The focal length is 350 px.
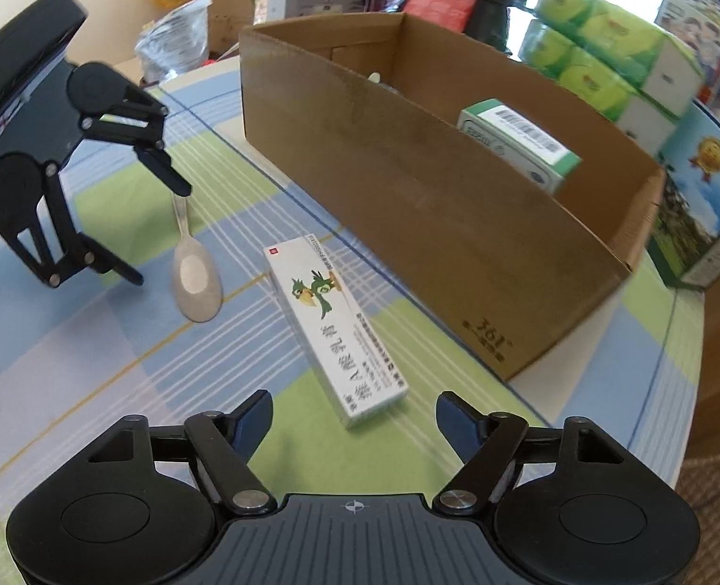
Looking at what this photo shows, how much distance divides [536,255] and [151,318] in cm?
23.8

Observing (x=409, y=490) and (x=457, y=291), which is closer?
(x=409, y=490)

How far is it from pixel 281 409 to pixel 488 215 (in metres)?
0.16

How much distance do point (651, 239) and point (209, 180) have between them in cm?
51.9

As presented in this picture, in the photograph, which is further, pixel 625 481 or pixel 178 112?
pixel 178 112

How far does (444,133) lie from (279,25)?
225 mm

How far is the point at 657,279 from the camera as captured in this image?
323mm

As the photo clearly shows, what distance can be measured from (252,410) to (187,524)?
0.213 feet

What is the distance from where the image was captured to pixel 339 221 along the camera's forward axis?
0.938ft

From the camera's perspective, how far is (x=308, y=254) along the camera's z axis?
0.23 metres

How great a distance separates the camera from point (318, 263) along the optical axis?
22.8 centimetres

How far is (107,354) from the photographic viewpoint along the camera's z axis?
191mm

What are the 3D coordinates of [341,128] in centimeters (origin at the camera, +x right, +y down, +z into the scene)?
(-1.1, -10.7, 21.4)

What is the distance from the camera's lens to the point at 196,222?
267 millimetres

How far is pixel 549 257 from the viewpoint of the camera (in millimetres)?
148

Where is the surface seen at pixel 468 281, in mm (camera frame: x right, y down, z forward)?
(64, -7, 202)

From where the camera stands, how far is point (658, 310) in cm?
29.4

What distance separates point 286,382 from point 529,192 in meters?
0.17

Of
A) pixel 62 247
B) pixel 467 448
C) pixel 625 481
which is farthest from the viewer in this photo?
pixel 62 247

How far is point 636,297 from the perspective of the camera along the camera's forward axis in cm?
29.7

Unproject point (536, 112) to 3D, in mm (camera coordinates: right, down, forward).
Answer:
(175, -182, 288)

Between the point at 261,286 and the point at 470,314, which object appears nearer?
the point at 470,314

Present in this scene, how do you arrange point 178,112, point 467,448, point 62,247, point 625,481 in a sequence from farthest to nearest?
1. point 178,112
2. point 62,247
3. point 467,448
4. point 625,481
